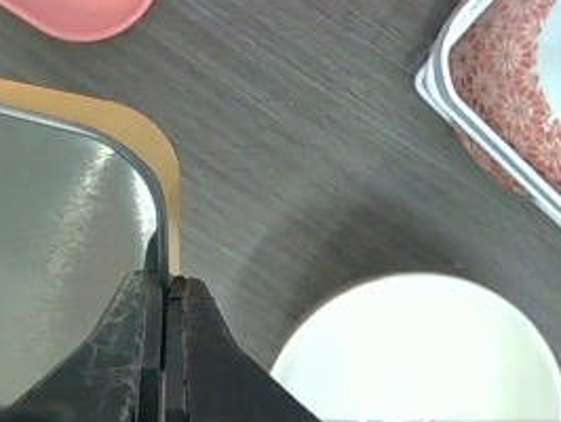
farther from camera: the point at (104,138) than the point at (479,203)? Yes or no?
No.
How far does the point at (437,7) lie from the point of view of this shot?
36.7cm.
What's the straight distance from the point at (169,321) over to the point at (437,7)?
28.3cm.
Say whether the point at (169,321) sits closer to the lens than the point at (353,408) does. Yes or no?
Yes.
